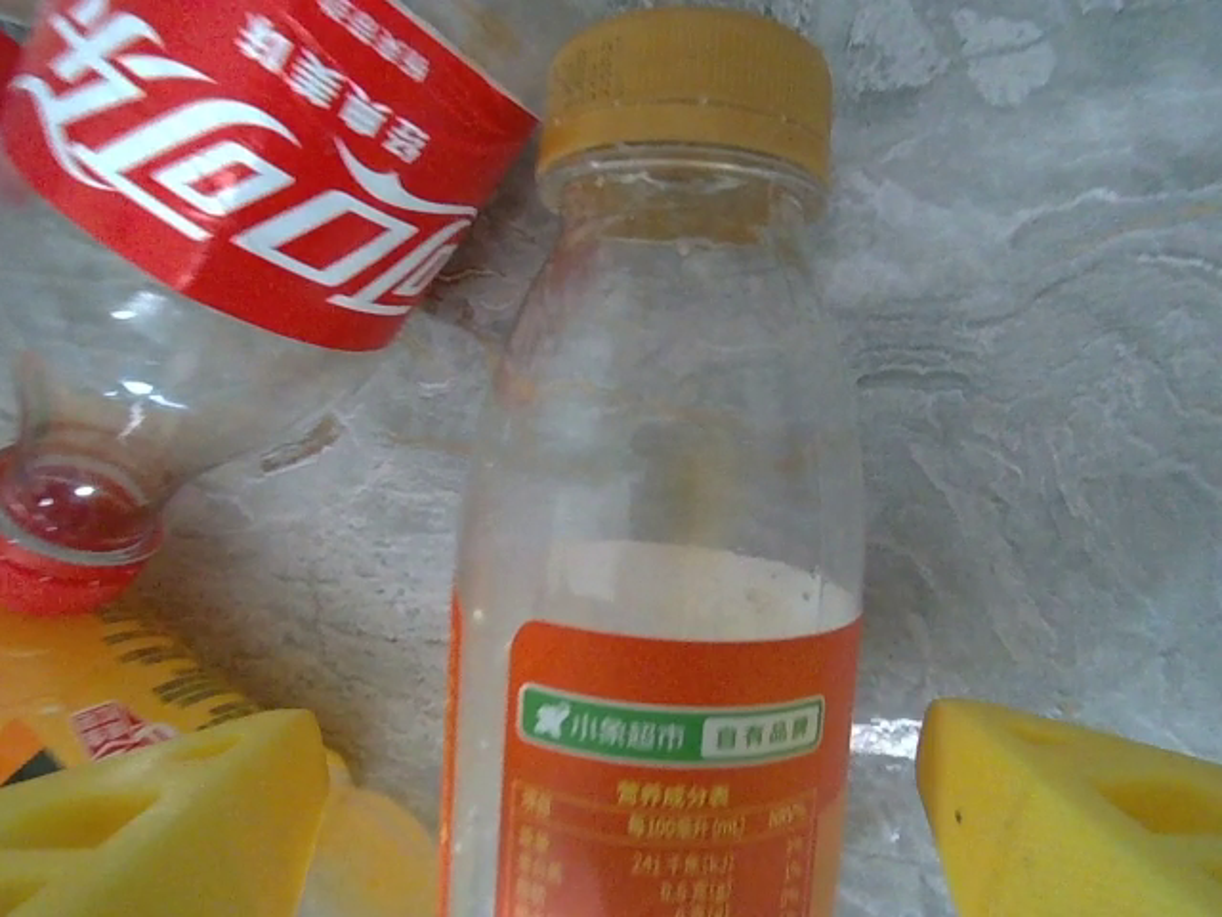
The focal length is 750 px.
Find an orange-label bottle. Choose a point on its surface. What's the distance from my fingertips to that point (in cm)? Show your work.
Where the fingertips would meet: pixel (622, 741), depth ≈ 9.3 cm
Orange-label bottle: pixel (676, 772), depth ≈ 8.2 cm
Forward = object depth - fingertip depth = 8.2 - 9.3 = -1.1 cm
Right of the fingertips ≈ 0.6 cm
Down from the fingertips ≈ -0.1 cm
Distance = sqrt(forward^2 + right^2 + down^2) = sqrt((-1.1)^2 + 0.6^2 + (-0.1)^2) = 1.3 cm
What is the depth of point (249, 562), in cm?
17.0
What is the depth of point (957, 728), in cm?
8.4
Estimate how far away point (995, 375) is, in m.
0.119
